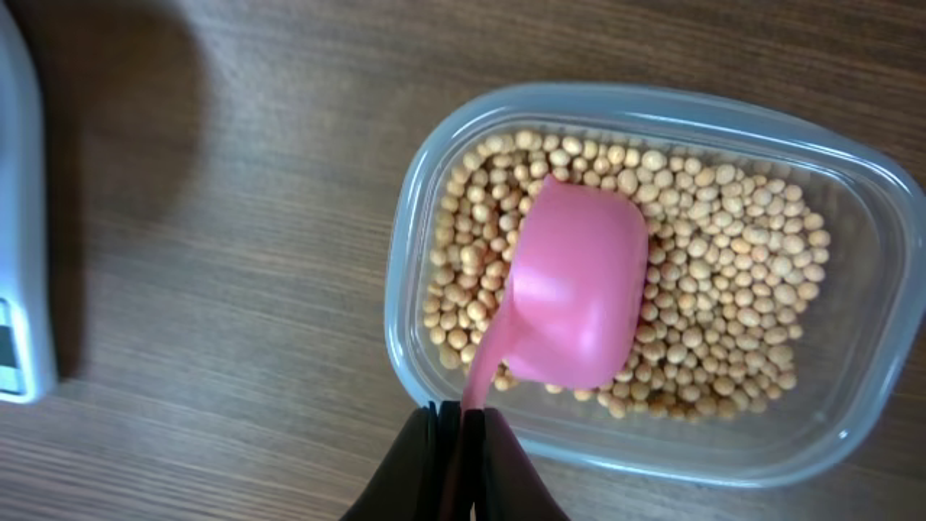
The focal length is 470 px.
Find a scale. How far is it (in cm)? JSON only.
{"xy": [26, 352], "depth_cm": 22.9}
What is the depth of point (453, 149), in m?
0.145
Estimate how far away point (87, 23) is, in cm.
21.3
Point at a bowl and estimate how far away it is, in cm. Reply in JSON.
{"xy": [767, 449], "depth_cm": 15.9}
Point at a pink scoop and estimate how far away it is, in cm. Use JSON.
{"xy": [565, 323], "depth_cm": 15.7}
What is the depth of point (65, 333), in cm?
24.7
